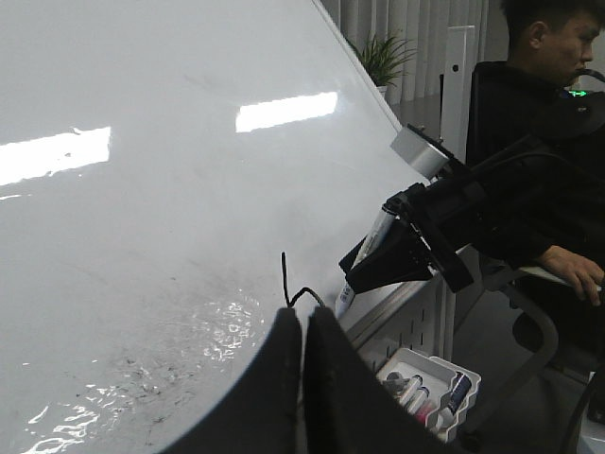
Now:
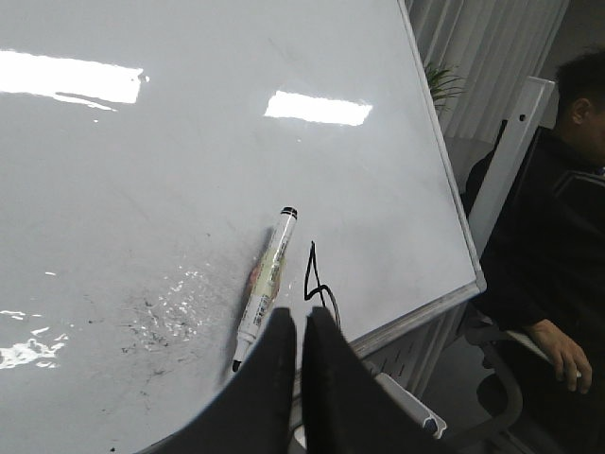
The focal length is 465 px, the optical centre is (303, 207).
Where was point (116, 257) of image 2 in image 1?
[87, 329]
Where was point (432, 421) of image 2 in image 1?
[465, 377]
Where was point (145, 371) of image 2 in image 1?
[144, 423]
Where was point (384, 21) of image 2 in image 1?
[298, 19]
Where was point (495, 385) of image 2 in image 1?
[528, 322]
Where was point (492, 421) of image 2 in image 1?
[535, 357]
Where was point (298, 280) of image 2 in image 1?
[276, 292]
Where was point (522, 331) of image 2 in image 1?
[534, 264]
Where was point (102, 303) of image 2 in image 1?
[84, 374]
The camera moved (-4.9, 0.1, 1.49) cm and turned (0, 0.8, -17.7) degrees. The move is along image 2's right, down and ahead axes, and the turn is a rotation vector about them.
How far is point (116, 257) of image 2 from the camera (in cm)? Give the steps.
Same point in image 1: (87, 329)
Lens distortion: small
With the camera's turn undone = (87, 329) rotated by (0, -0.8, 17.7) degrees = (52, 257)
Disparity in x = 52 − 116 = -64 px
Pixels from centre = 52 − 303 = -251 px
Depth = (focal length × move right − pixels from centre × move ahead) / disparity = (465 × (-4.9) − (-251) × 1.49) / (-64) = (-2278.5 − (-373.99)) / (-64) = -1904.51 / (-64) = 29.8 cm
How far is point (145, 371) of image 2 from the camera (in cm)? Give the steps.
Same point in image 1: (144, 423)
Lens distortion: small
With the camera's turn undone = (144, 423) rotated by (0, -0.8, 17.7) degrees = (78, 364)
Disparity in x = 78 − 145 = -67 px
Pixels from centre = 78 − 303 = -225 px
Depth = (focal length × move right − pixels from centre × move ahead) / disparity = (465 × (-4.9) − (-225) × 1.49) / (-67) = (-2278.5 − (-335.25)) / (-67) = -1943.25 / (-67) = 29.0 cm
